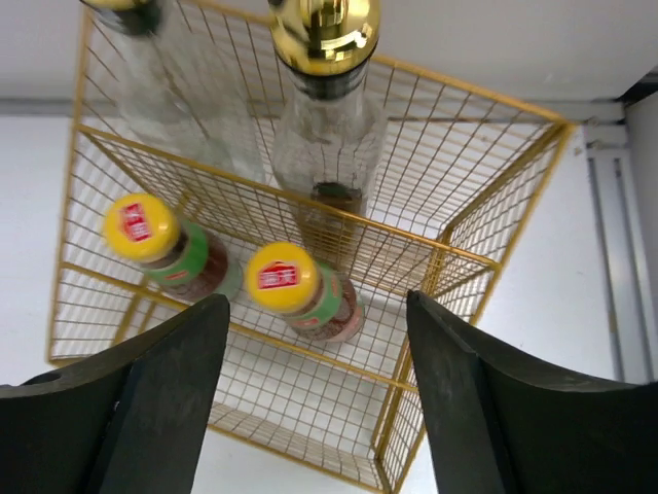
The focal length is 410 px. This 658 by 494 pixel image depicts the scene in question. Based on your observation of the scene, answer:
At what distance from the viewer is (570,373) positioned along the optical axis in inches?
2.99

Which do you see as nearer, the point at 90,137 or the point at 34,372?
the point at 90,137

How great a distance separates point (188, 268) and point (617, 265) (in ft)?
1.41

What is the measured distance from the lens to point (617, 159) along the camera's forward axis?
456mm

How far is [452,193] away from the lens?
43.6 centimetres

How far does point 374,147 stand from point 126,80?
12.0 centimetres

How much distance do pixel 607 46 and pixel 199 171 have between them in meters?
0.40

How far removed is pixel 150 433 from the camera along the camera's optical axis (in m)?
0.09

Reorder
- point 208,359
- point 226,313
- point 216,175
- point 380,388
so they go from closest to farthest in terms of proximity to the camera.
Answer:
point 208,359 < point 226,313 < point 216,175 < point 380,388

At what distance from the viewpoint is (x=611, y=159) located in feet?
1.50

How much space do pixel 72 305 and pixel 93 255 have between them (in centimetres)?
5.3

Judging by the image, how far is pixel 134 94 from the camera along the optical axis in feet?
0.62

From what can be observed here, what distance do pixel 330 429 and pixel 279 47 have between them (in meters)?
0.34

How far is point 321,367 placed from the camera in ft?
1.29

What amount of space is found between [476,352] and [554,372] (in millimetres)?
16

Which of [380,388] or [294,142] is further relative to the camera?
[380,388]

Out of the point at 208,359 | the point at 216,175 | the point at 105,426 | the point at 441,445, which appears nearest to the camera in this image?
the point at 105,426

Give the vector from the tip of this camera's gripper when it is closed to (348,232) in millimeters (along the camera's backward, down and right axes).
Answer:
(-103, -30, 16)

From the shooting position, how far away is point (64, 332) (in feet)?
1.31

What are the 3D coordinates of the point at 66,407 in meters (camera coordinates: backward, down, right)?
(-0.061, 0.024, -0.040)

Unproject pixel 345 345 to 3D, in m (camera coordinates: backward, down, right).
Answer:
(-0.398, 0.093, 0.015)

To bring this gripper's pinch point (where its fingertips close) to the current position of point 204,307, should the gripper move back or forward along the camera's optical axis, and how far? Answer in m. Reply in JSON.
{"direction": "back", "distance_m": 0.020}

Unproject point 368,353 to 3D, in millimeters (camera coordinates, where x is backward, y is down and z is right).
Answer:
(-397, 101, 37)

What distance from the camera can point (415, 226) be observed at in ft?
1.40

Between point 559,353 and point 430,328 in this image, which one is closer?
point 430,328

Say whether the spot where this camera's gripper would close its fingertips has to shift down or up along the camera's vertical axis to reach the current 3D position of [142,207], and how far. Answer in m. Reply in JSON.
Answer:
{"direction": "up", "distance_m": 0.039}

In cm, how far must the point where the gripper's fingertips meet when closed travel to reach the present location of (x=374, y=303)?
26.7
